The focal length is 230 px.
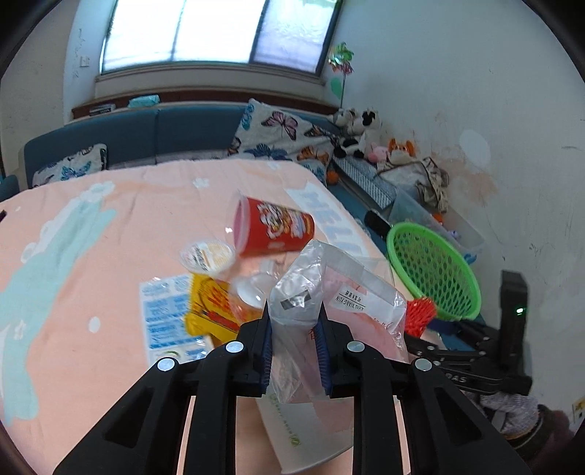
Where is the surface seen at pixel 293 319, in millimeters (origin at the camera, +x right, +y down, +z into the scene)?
(1, 36, 111)

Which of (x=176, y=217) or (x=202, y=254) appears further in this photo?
(x=176, y=217)

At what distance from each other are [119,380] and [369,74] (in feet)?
6.065

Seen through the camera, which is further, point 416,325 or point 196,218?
point 196,218

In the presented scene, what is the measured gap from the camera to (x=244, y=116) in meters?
1.056

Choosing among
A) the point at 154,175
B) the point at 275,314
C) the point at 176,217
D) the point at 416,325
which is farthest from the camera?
the point at 154,175

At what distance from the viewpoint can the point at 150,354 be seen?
0.485 feet

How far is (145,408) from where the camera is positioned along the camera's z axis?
4.6 cm

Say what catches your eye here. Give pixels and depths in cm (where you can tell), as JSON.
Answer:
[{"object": "counter", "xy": [109, 234], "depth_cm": 27.5}, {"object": "clear plastic bag", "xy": [322, 292]}]

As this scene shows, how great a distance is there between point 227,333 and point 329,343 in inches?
4.88

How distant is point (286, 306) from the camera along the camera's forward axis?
0.380 ft

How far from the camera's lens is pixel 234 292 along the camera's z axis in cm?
20.9

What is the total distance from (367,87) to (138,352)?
1.767 meters

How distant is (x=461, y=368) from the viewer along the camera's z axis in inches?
5.24

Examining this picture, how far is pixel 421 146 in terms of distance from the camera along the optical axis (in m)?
0.993

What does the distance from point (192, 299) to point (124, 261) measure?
17.2 centimetres

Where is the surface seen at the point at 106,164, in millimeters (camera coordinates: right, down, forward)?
(-1016, -463, 857)

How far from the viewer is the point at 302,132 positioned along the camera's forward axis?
1158 millimetres
